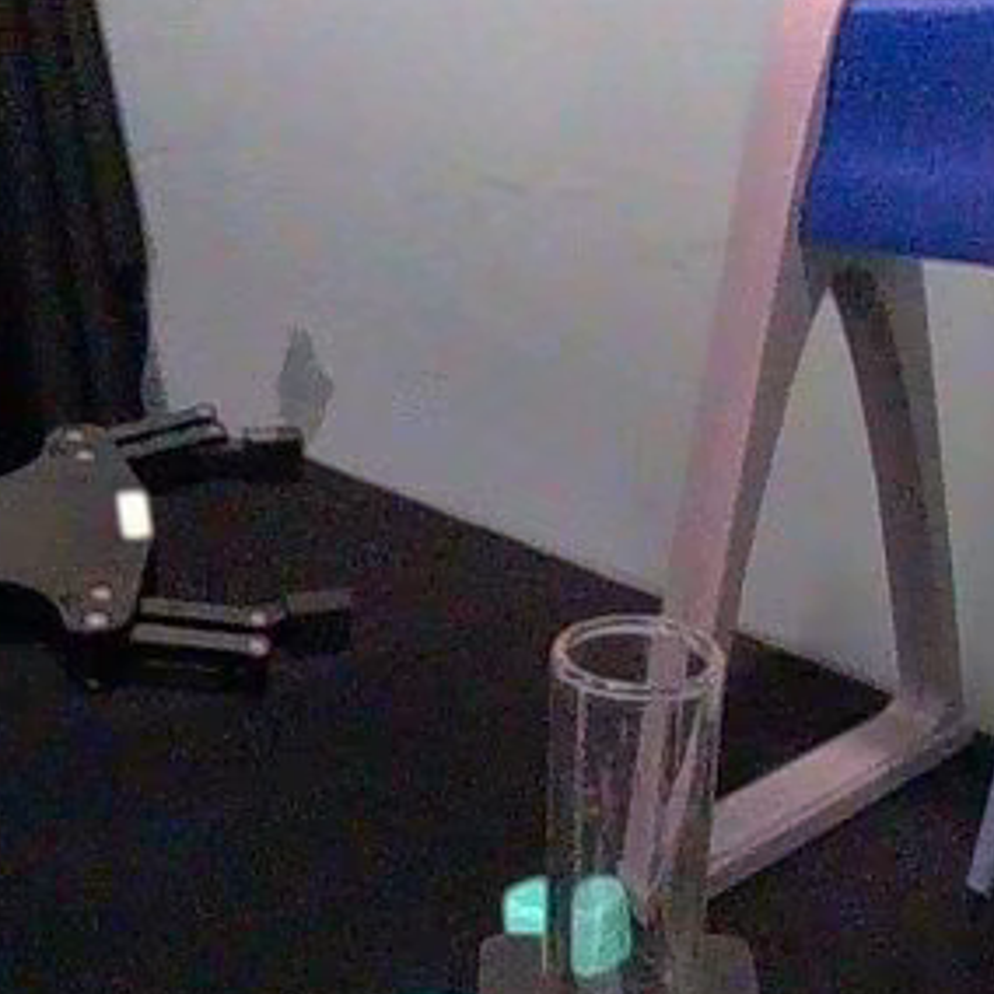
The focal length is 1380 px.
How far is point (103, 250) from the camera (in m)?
0.976
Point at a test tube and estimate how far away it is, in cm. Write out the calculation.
Pixel: (642, 803)
Endpoints: (548, 934), (698, 938)
Size in the image = √((698 − 548)² + (938 − 934)²) = 150 px
Physical size ≈ 1.5 cm
Depth = focal length × physical size ÷ size in the image = 1380 × 1.5 ÷ 150 = 13.8 cm
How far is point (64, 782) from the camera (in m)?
0.521
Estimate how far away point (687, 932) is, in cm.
13.9
